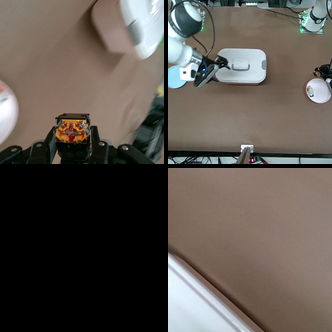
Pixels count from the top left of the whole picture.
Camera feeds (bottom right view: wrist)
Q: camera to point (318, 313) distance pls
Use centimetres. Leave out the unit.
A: 45.7
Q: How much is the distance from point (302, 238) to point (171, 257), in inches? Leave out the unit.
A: 8.0
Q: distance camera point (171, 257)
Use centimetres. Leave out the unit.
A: 37.4
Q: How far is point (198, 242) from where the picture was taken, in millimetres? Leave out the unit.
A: 521
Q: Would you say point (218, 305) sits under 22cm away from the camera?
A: Nope
